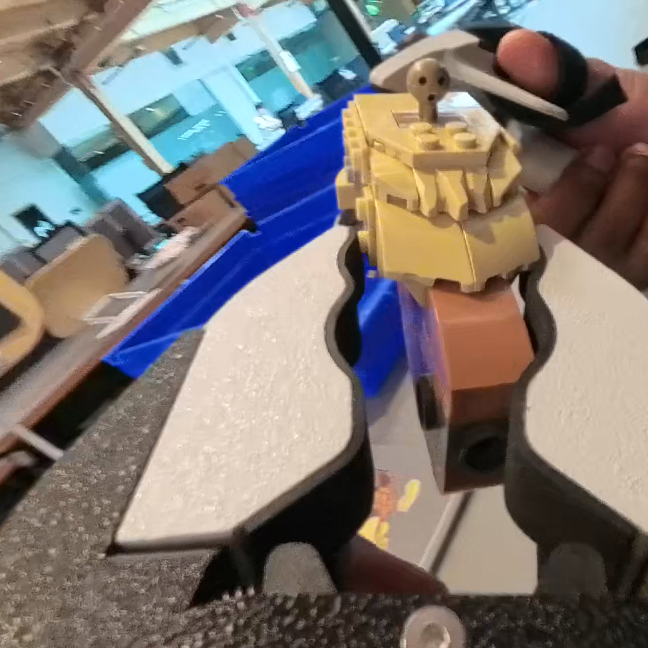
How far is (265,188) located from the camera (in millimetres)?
815

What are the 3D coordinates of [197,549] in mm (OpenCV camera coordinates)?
(-12, 25, 67)

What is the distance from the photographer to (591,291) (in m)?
0.093

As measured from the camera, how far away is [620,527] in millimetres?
58

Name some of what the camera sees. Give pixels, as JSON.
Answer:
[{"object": "blue bin", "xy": [287, 190]}]

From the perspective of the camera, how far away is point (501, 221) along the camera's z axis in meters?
0.102

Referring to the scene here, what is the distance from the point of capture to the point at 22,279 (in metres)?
2.851

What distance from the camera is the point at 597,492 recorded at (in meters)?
0.062

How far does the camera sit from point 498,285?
4.13 inches

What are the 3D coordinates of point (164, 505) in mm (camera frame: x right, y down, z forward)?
(-17, 21, 72)

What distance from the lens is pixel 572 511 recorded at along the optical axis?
6.3 centimetres

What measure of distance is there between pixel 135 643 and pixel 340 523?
27 mm
